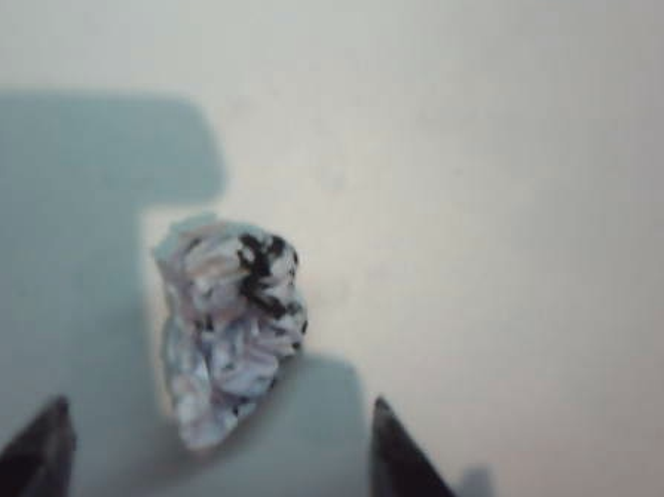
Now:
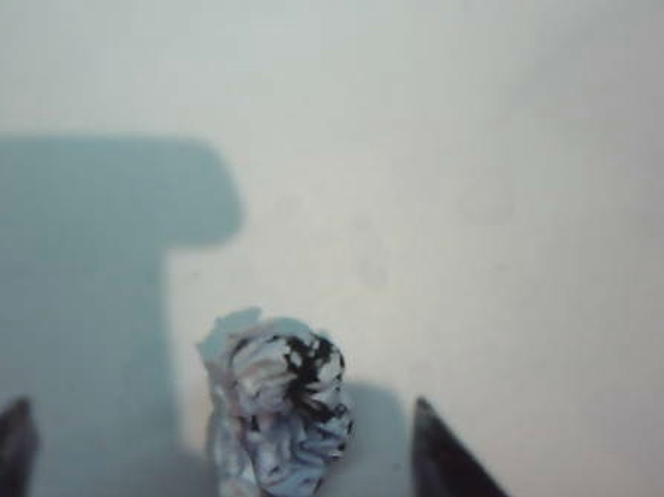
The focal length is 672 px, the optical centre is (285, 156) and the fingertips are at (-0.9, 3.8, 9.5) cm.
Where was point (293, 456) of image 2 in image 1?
[246, 353]
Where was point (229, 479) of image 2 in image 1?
[182, 375]
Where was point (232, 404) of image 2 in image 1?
[185, 303]
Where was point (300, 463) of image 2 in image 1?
[254, 360]
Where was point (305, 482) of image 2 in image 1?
[259, 379]
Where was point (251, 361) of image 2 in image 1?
[203, 258]
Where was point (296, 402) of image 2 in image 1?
[249, 297]
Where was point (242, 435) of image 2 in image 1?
[197, 337]
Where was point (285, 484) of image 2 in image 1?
[239, 380]
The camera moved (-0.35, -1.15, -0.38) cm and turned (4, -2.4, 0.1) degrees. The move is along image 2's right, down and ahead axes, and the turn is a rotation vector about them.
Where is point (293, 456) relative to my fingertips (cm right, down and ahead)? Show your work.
Match in image 1: (246, 353)
Lens distortion: small
Corrected for the turn = (246, 353) rotated by (-4, 2.4, -0.1) degrees = (274, 405)
Parallax in y = 405 − 456 = -51 px
Pixels from centre = 405 − 156 = 249 px
Depth = (focal length × move down − pixels from centre × move ahead) / parallax = (672 × (-1.15) − 249 × (-0.38)) / (-51) = (-772.8 − (-94.62)) / (-51) = -678.18 / (-51) = 13.3 cm
Right of the camera = (x − centre x) × depth / focal length = (293 − 285) × 13.3 / 672 = 0.2 cm
Down from the camera = (y − centre y) × depth / focal length = (456 − 156) × 13.3 / 672 = 5.9 cm
From the fingertips = (right, down, depth) − fingertips = (0.2, 5.9, 13.3) − (-0.9, 3.8, 9.5) = (1.1, 2.1, 3.8) cm
Between the fingers? no
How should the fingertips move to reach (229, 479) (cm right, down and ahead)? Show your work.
Match in image 1: (182, 375)
Lens distortion: small
Corrected for the turn = (182, 375) rotated by (-4, 2.4, -0.1) degrees = (209, 427)
Parallax in y = 427 − 479 = -52 px
Pixels from centre = 427 − 156 = 271 px
Depth = (focal length × move down − pixels from centre × move ahead) / parallax = (672 × (-1.15) − 271 × (-0.38)) / (-52) = (-772.8 − (-102.98)) / (-52) = -669.82 / (-52) = 12.9 cm
Right of the camera = (x − centre x) × depth / focal length = (229 − 285) × 12.9 / 672 = -1.1 cm
Down from the camera = (y − centre y) × depth / focal length = (479 − 156) × 12.9 / 672 = 6.2 cm
From the fingertips = (right, down, depth) − fingertips = (-1.1, 6.2, 12.9) − (-0.9, 3.8, 9.5) = (-0.2, 2.4, 3.4) cm
Between the fingers? no
